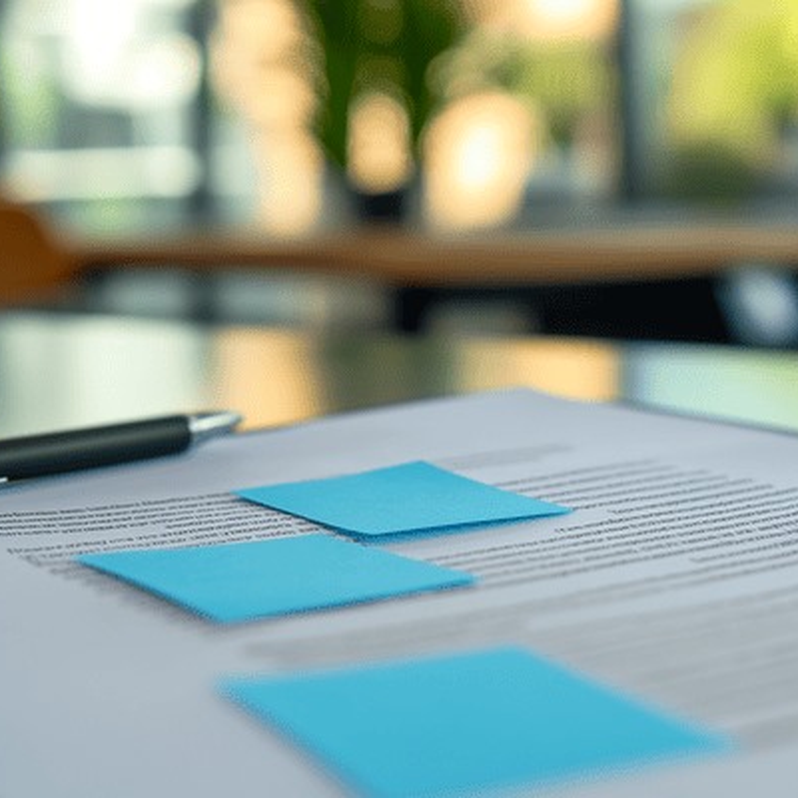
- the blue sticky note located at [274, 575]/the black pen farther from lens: The black pen
